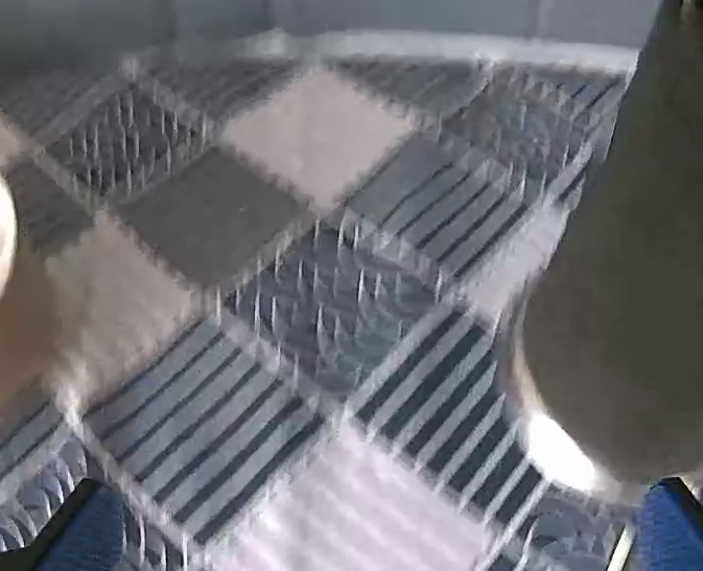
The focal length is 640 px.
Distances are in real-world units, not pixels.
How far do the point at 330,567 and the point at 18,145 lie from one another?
272mm

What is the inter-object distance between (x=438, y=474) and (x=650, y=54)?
161 mm

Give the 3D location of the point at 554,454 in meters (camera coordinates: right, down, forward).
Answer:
(0.077, 0.064, 0.231)

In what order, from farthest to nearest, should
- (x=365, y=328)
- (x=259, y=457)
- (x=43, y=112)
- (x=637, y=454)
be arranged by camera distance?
1. (x=43, y=112)
2. (x=365, y=328)
3. (x=259, y=457)
4. (x=637, y=454)

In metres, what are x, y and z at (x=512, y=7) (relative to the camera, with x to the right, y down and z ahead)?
(0.092, -0.163, 0.342)

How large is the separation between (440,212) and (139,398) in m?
0.158

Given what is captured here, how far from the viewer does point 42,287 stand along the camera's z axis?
23.3cm

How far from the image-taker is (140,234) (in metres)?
0.284

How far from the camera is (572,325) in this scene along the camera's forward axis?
200 millimetres

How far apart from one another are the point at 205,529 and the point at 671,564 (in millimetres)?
167

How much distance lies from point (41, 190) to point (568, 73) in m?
0.309

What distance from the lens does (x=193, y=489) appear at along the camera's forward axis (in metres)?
0.222

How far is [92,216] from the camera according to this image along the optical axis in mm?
289

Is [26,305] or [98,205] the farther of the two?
[98,205]

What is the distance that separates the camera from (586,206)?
188mm

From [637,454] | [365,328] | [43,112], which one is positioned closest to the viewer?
[637,454]

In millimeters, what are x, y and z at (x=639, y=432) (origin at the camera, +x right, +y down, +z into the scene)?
(96, 49, 195)

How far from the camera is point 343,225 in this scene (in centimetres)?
29.1

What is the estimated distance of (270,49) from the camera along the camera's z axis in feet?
1.181

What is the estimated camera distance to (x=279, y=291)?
270mm

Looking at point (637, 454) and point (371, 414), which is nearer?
point (637, 454)

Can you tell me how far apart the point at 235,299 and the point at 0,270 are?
0.103m

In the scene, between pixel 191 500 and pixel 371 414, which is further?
pixel 371 414
